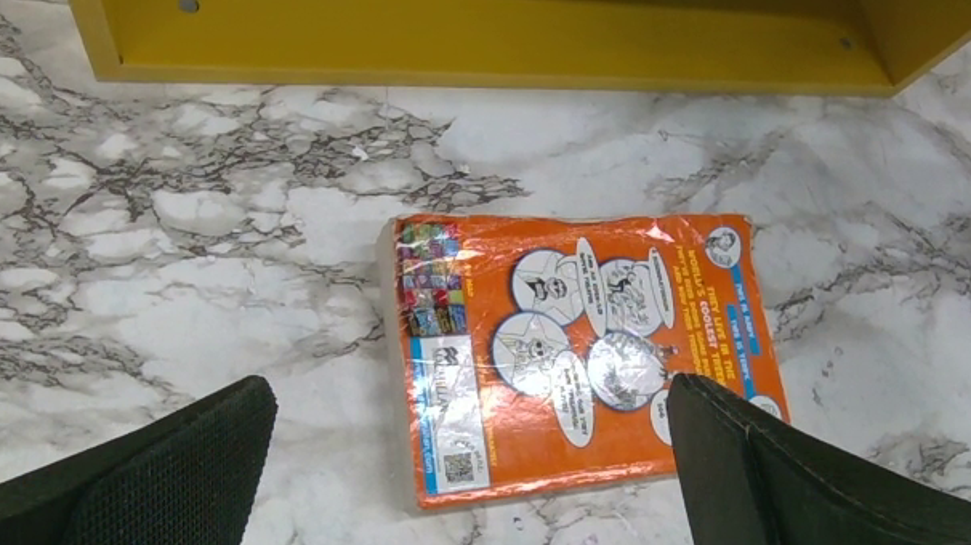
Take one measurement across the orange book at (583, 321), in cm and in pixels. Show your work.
Actual size ≈ 12.6 cm
Edges: (569, 221), (606, 483)
Size in the image = sqrt((606 - 569)^2 + (483 - 221)^2) = 265 px
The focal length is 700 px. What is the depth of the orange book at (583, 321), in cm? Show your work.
Distance = focal length * actual size / size in the image = 700 * 12.6 / 265 = 33.3 cm
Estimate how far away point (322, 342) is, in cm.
31.9
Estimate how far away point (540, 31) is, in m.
0.405
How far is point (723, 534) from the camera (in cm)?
11.5
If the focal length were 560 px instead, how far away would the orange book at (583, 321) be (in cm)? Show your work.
Distance = focal length * actual size / size in the image = 560 * 12.6 / 265 = 26.6 cm
